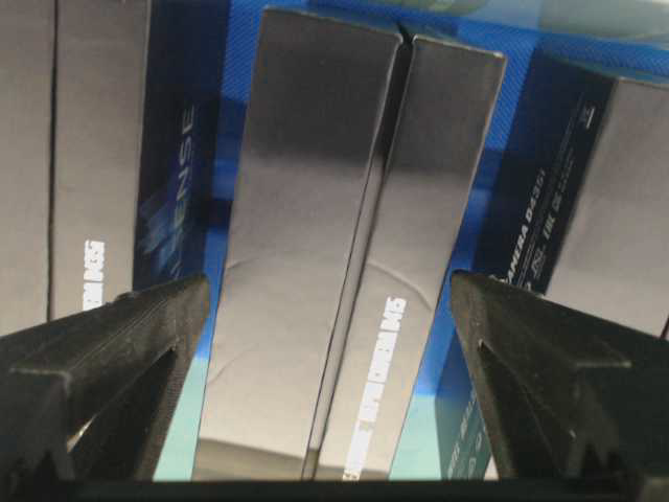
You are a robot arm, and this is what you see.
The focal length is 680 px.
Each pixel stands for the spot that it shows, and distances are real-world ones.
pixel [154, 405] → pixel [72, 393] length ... 1.3 inches
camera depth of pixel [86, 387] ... 3.9 inches
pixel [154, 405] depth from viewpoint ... 5.0 inches
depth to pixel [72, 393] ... 3.7 inches
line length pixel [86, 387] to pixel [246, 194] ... 2.8 inches
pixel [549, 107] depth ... 7.6 inches
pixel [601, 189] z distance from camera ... 6.1 inches
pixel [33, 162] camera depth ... 6.4 inches
